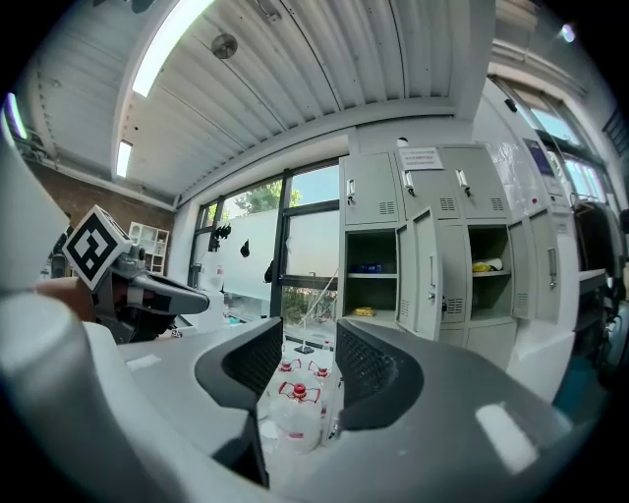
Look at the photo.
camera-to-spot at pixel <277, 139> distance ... 5 feet
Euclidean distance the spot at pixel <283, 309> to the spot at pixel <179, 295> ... 6 feet
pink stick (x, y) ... No pink stick visible
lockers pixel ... <432, 256>
